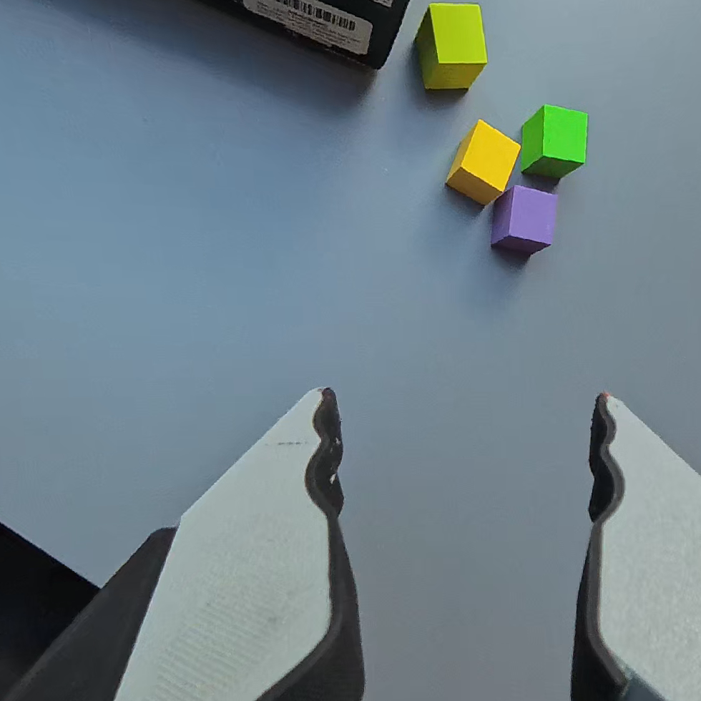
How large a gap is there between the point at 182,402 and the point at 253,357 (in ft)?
0.128

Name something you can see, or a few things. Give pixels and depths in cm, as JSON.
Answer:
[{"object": "grey-blue table", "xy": [78, 229], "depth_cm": 29.4}, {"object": "green cube", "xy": [555, 140], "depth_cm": 30.4}, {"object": "yellow cube", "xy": [483, 161], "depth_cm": 29.7}, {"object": "lime cube", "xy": [451, 45], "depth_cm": 29.8}, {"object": "purple cube", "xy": [523, 219], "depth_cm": 29.9}]

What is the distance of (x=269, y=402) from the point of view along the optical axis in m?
0.301

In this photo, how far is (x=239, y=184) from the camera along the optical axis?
30.6cm

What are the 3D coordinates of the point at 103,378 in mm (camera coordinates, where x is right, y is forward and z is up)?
(-107, 291, -18)

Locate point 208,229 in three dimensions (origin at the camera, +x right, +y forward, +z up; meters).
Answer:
(-0.061, 0.302, 0.051)

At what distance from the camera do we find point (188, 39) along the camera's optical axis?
1.006 feet

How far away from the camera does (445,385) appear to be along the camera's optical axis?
0.314m

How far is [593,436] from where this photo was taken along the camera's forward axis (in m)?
0.120

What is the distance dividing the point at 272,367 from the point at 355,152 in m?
0.115

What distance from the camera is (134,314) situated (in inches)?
11.62

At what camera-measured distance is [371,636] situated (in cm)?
29.9

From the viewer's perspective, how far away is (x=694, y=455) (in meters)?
0.335
